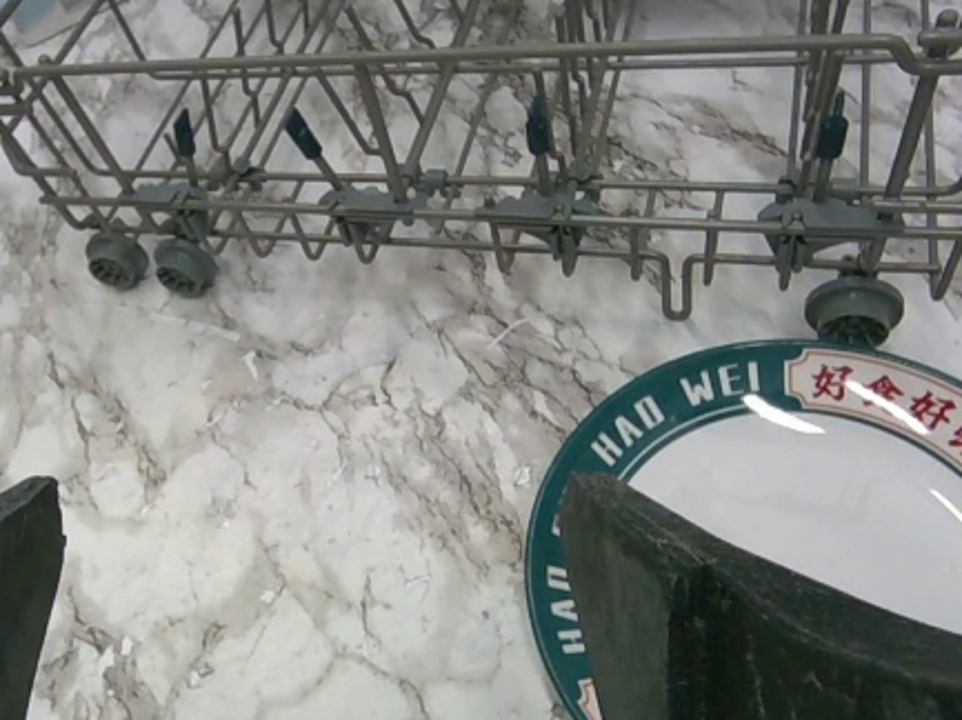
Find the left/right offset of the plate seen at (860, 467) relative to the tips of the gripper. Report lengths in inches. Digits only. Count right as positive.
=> 8.3
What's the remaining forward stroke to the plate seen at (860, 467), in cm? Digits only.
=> 10.9
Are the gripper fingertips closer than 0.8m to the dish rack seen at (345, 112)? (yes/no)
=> yes
